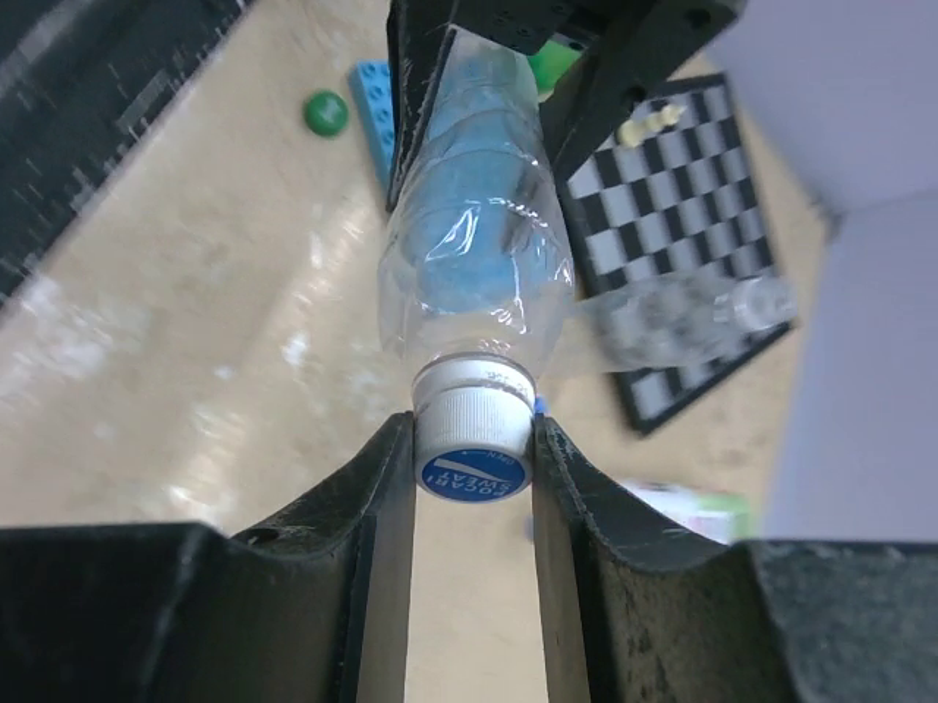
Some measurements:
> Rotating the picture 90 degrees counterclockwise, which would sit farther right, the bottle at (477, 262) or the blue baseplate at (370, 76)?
The bottle
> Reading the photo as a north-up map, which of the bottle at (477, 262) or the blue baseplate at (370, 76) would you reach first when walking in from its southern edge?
The bottle
